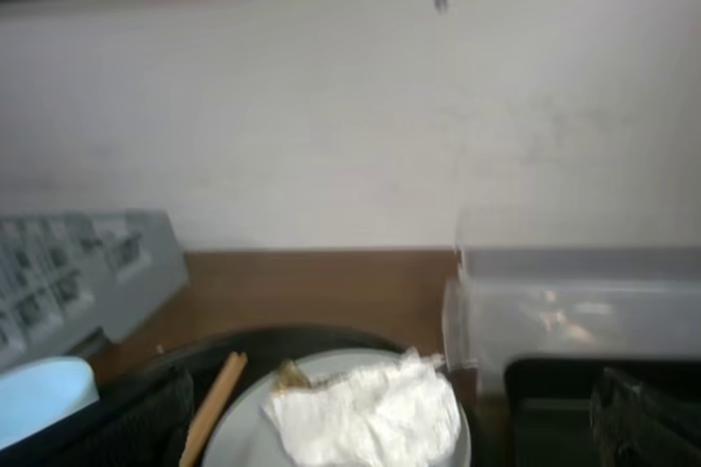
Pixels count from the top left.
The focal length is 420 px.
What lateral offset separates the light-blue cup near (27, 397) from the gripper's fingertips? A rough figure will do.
25 cm to the left
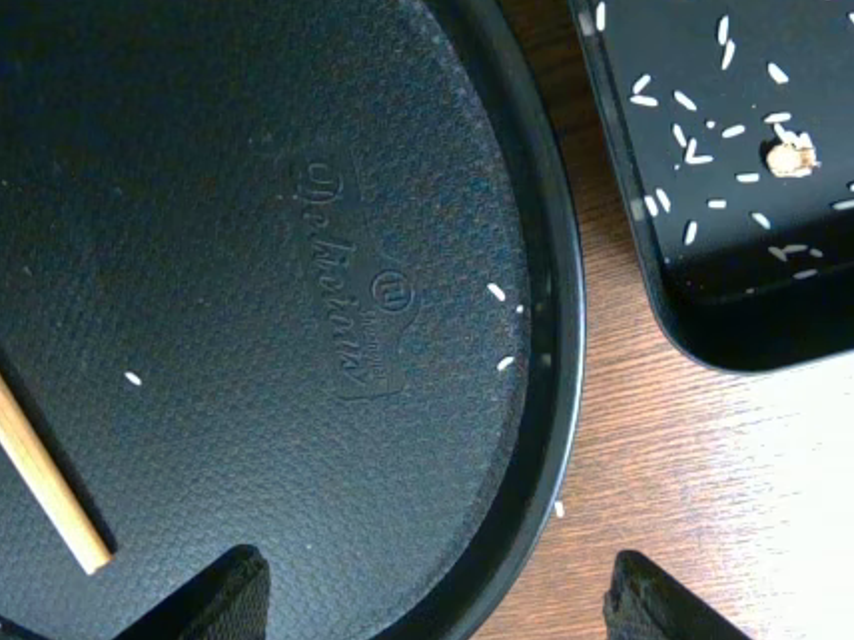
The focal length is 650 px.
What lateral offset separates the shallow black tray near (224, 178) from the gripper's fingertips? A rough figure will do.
7 cm to the left
